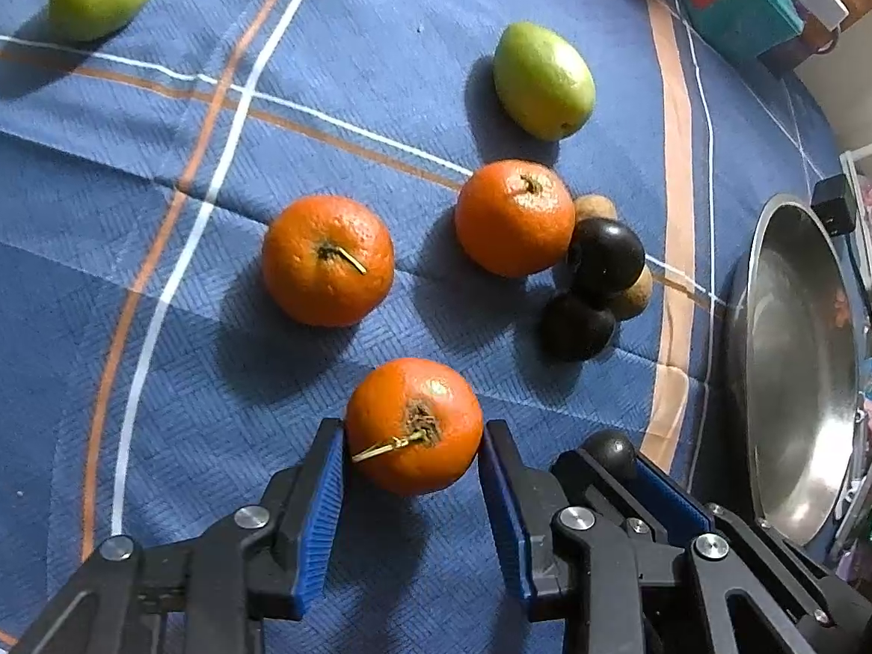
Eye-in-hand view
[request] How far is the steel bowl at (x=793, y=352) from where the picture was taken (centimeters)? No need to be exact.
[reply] 24 cm.
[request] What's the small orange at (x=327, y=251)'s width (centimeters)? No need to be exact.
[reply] 4 cm.
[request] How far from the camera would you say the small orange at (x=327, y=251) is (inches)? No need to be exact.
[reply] 4 in.
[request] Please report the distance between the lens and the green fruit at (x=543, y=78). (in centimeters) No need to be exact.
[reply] 15 cm.
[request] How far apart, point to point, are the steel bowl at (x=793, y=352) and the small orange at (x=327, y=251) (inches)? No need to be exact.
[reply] 13 in.
